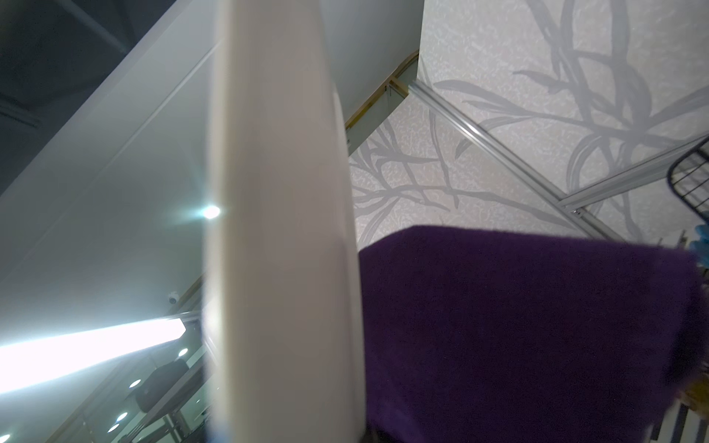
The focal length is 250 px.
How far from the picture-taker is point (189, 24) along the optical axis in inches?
47.01

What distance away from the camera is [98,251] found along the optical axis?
65.21 inches

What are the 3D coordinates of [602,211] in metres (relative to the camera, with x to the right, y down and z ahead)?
(0.621, -0.027, 0.601)

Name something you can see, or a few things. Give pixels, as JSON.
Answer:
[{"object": "plate", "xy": [283, 229]}, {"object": "purple cloth", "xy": [517, 325]}]

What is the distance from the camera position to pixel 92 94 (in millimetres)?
1160

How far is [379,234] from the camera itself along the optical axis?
78.3 centimetres

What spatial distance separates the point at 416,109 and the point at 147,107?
137.8cm

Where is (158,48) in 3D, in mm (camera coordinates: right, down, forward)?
(-886, -773, 1175)

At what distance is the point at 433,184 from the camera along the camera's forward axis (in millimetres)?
772

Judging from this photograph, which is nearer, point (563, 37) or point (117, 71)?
point (563, 37)

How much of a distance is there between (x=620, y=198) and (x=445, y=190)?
0.37 metres

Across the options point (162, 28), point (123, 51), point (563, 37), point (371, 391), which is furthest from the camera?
point (123, 51)

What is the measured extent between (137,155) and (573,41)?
1873 millimetres

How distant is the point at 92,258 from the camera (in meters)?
1.66

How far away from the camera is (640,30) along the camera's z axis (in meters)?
0.35

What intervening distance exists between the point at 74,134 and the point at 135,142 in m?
0.23

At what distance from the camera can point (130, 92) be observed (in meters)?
1.21

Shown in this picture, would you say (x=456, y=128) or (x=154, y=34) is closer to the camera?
(x=456, y=128)
